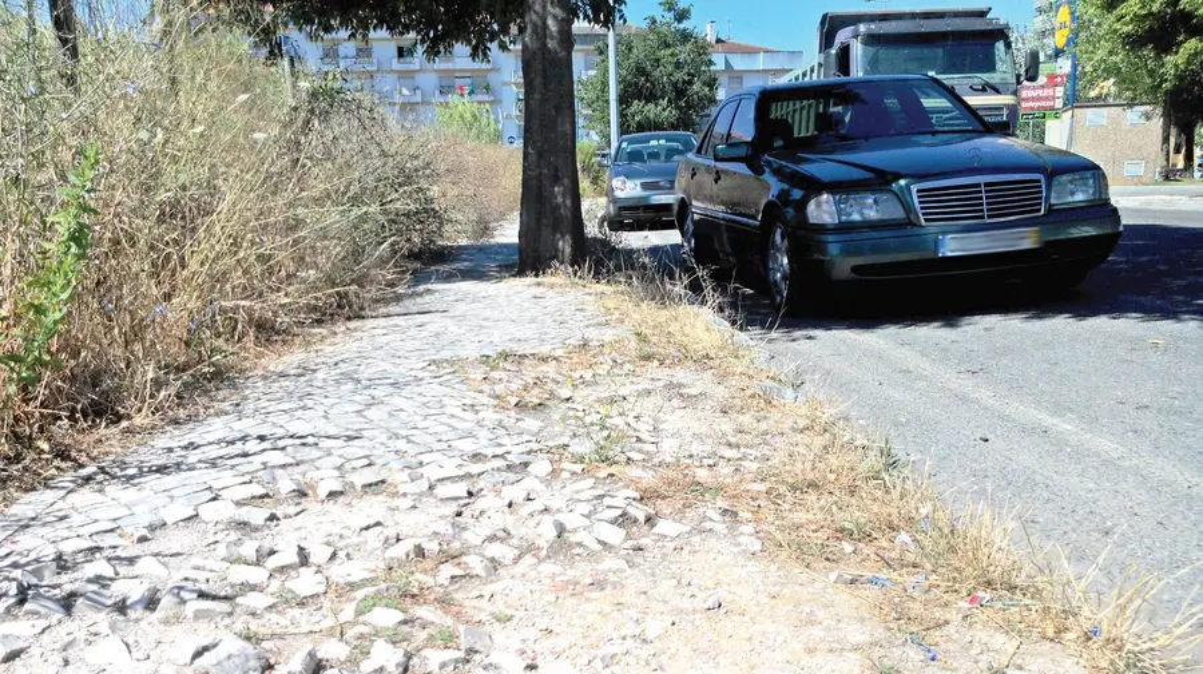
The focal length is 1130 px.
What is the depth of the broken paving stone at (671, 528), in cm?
336.5
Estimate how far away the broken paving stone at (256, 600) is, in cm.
284.0
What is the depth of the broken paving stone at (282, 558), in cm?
309.2
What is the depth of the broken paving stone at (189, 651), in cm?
254.1
